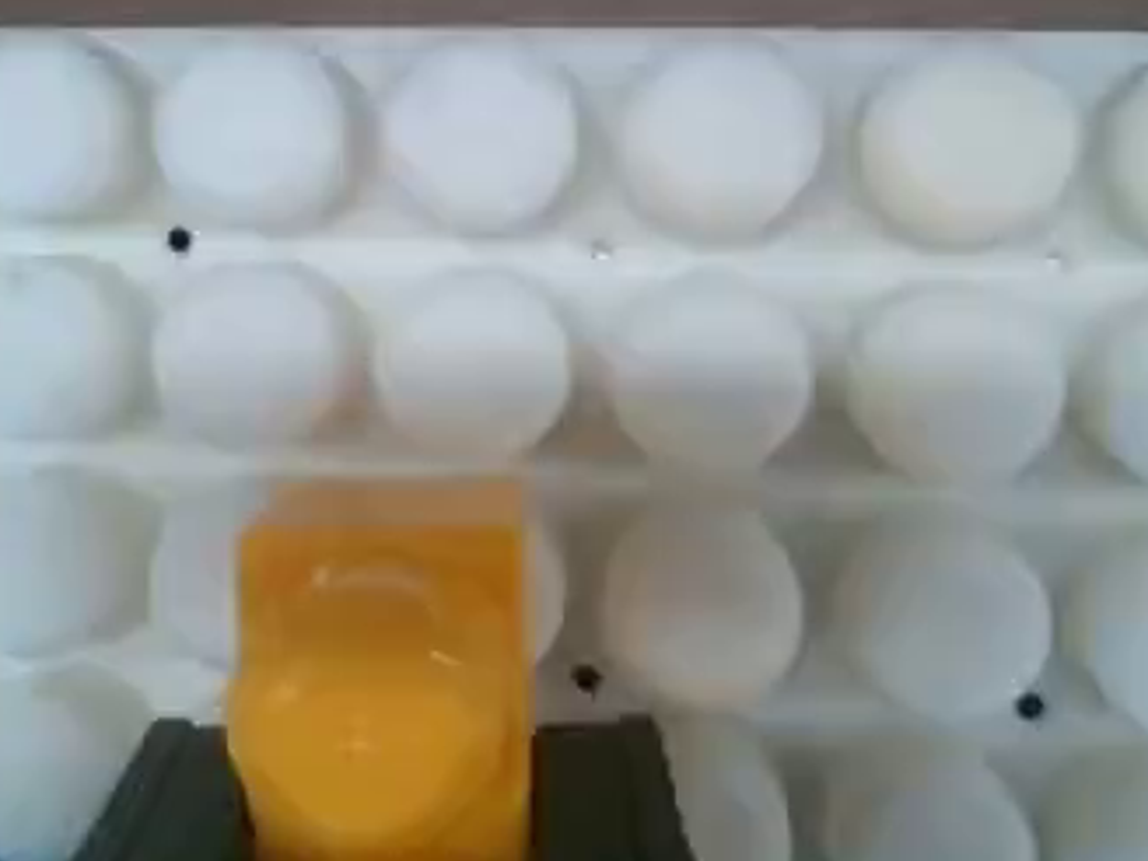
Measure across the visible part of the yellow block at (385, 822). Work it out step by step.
Physical span ~ 2.5 cm
Edges: (250, 822), (526, 822)
Span in the image = 526 - 250 = 276 px
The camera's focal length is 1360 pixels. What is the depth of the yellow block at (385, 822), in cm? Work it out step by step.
Distance from the camera = focal length * physical span / span in the image = 1360 * 2.5 / 276 = 12.3 cm
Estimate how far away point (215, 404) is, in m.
0.19
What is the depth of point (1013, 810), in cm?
17.6
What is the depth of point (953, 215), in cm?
17.2
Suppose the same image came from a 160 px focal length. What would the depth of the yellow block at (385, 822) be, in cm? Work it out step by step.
Distance from the camera = focal length * physical span / span in the image = 160 * 2.5 / 276 = 1.4 cm
